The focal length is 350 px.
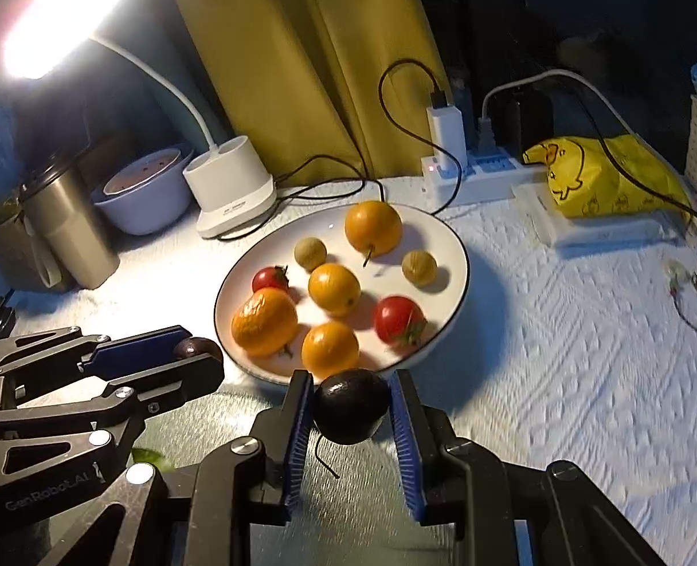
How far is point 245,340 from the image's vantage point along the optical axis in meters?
0.203

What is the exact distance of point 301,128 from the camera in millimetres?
377

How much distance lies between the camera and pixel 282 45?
0.944ft

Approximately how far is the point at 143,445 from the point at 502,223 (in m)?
0.328

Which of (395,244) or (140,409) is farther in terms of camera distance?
(395,244)

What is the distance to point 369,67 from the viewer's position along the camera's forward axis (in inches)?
12.07

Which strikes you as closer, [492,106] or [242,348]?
[242,348]

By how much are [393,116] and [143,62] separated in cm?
27.1

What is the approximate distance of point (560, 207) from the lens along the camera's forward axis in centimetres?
23.5

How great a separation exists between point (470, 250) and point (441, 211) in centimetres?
5.4

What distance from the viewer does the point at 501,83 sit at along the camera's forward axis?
0.323m

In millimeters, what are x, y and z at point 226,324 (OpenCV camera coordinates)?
(-84, 29, 232)

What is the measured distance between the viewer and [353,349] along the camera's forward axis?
0.612 feet

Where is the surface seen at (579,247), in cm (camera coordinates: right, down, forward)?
(18.3, -2.8, 23.6)

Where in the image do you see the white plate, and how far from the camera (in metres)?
(447,251), 0.243 metres

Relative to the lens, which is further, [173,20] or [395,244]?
[173,20]

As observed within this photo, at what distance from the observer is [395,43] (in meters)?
0.274

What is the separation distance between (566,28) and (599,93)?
0.200 meters
